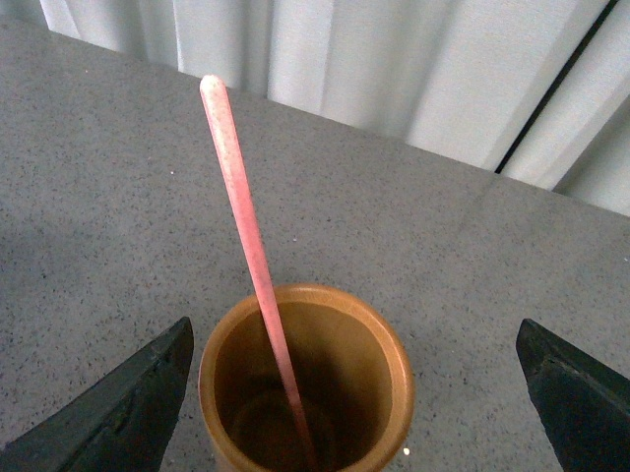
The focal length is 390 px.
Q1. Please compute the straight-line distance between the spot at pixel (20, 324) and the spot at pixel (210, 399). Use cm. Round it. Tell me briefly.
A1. Going straight from the spot at pixel (20, 324) to the spot at pixel (210, 399) covers 21 centimeters.

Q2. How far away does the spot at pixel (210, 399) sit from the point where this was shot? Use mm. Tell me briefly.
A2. The distance from the camera to the spot at pixel (210, 399) is 140 millimeters.

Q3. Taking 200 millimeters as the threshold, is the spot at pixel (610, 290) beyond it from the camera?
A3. yes

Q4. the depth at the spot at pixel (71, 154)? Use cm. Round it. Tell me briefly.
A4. The z-distance from the camera to the spot at pixel (71, 154) is 39 centimeters.

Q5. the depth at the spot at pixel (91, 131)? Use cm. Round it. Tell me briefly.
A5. The spot at pixel (91, 131) is at a depth of 41 centimeters.

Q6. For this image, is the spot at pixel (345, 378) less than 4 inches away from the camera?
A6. no

